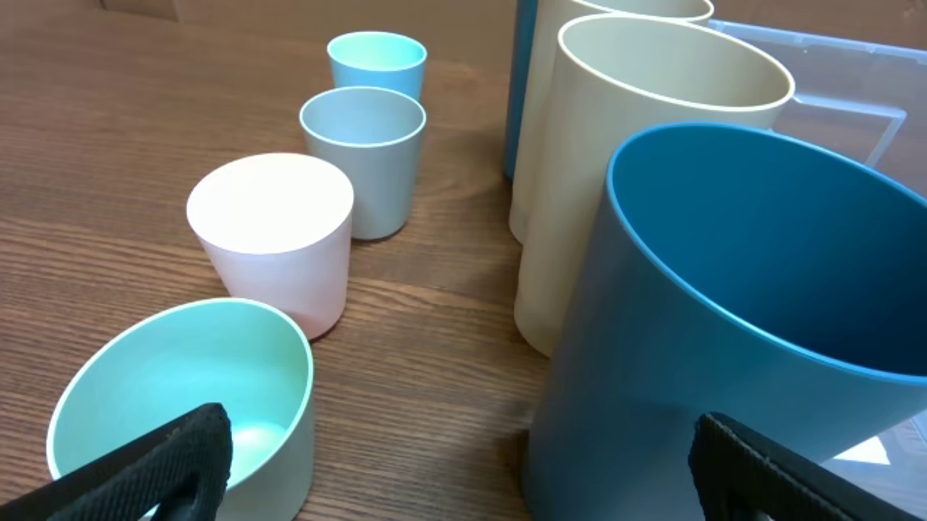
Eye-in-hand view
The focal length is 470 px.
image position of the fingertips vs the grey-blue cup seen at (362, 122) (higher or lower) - Lower
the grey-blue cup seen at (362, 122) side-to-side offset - Left 0.071 m
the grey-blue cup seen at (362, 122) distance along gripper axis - 0.265 m
